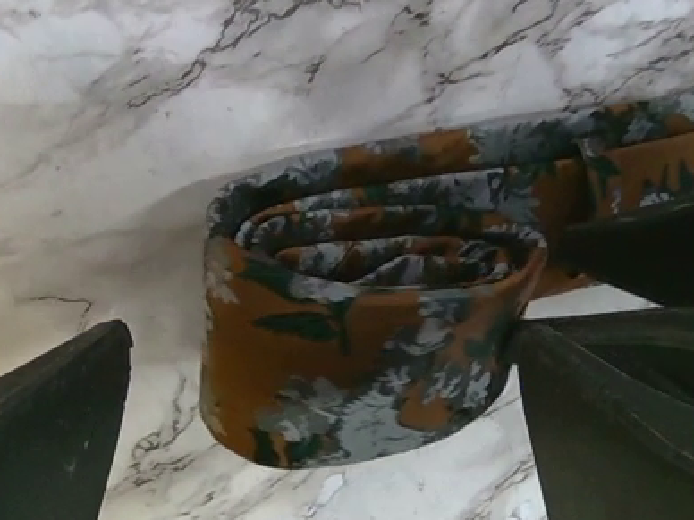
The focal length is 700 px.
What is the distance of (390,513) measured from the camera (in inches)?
9.98

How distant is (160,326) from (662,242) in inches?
5.70

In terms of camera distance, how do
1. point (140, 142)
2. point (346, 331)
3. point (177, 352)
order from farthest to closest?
point (177, 352) > point (140, 142) > point (346, 331)

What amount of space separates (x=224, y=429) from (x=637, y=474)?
4.16 inches

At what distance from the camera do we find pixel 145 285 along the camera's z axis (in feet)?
0.601

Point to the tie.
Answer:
(367, 324)

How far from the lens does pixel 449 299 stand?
153mm

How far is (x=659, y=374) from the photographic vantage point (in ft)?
0.529

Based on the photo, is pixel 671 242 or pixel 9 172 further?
pixel 671 242

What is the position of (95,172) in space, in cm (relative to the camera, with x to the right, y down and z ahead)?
(-6.0, -2.1, 16.8)

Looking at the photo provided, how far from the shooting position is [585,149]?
8.58 inches

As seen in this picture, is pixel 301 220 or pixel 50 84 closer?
pixel 50 84

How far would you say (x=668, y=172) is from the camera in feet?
0.778

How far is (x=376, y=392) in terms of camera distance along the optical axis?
15.8 centimetres

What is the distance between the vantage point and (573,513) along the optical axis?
0.114m

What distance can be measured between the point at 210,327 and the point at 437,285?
62mm

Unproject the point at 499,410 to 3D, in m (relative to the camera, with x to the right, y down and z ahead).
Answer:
(0.057, 0.056, 0.260)

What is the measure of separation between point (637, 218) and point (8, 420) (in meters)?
0.173
